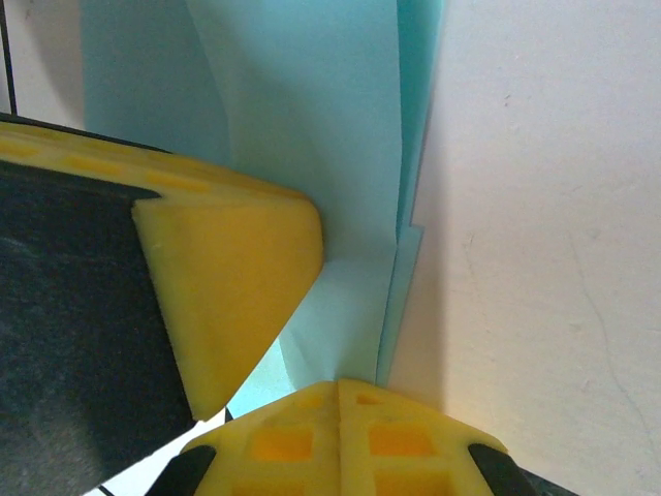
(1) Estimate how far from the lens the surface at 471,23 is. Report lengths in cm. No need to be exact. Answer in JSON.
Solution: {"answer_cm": 6}
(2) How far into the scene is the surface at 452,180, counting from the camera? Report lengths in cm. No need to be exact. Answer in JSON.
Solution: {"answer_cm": 7}
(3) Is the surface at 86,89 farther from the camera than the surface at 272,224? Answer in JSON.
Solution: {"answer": true}
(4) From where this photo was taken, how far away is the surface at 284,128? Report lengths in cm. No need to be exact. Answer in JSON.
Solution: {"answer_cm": 8}
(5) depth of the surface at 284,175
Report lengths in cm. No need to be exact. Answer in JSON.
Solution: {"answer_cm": 9}
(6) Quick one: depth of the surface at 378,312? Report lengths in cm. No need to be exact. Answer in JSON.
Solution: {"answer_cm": 8}
